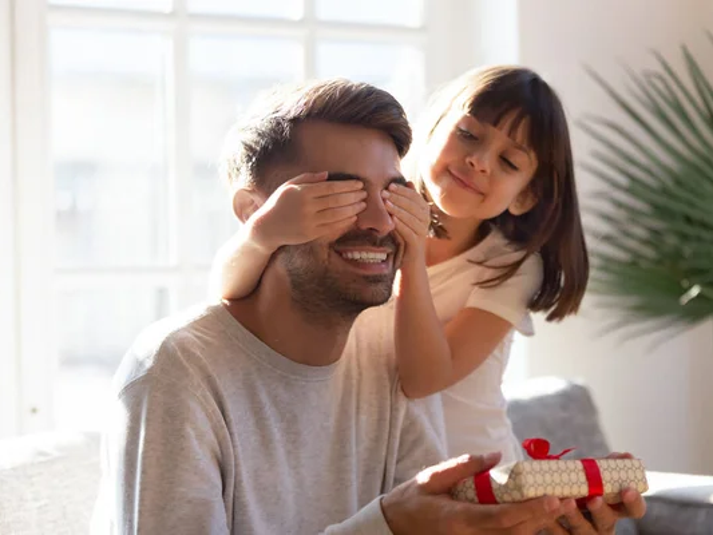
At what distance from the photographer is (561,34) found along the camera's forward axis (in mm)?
3313

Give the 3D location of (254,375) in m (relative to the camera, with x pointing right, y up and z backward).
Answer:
(-0.14, -0.15, -1.66)

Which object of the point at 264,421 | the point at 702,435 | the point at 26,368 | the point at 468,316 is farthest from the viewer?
the point at 702,435

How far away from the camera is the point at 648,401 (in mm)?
3536

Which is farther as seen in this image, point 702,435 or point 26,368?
point 702,435

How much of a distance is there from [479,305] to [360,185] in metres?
0.56

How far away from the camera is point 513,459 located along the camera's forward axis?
7.27ft

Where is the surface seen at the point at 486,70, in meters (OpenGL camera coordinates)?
(0.24, 0.37, -2.23)

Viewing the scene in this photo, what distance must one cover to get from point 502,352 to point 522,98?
1.56 ft

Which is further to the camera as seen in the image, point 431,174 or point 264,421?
point 431,174

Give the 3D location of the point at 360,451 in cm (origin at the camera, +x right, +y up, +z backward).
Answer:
(1, -28, -180)

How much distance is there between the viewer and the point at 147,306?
9.68 feet

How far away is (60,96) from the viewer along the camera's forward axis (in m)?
2.85

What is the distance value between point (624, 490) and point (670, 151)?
1.79 meters

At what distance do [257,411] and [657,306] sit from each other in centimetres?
178

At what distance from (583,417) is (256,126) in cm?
131

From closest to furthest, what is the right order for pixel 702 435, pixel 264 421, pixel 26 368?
pixel 264 421 → pixel 26 368 → pixel 702 435

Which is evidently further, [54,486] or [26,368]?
[26,368]

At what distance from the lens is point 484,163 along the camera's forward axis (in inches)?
82.0

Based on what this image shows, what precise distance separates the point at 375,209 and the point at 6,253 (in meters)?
1.35

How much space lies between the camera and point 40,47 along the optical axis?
2775 millimetres

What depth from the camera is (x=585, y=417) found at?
273cm

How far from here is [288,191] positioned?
1.62 m
